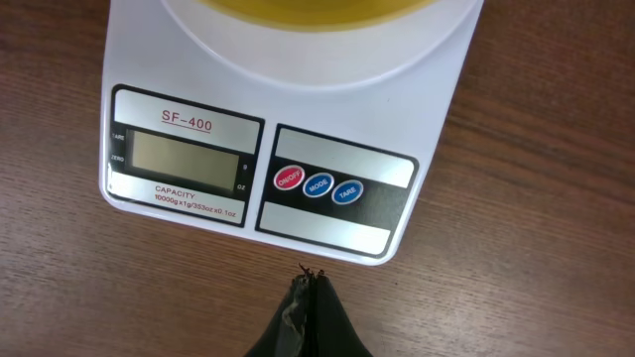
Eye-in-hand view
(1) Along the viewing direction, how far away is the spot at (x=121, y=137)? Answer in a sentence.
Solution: The spot at (x=121, y=137) is at a depth of 14.8 cm.
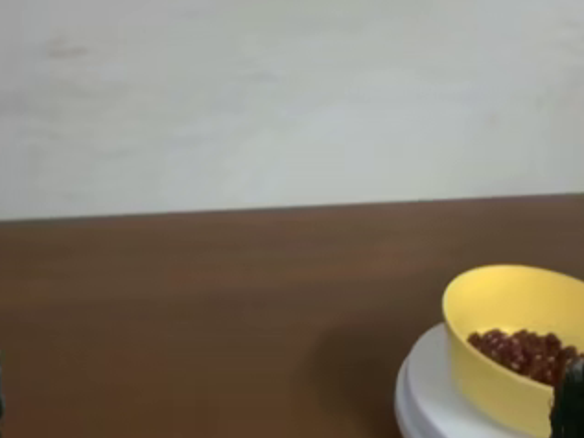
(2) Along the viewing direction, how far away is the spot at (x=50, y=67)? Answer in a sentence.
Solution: The spot at (x=50, y=67) is at a depth of 54.0 cm.
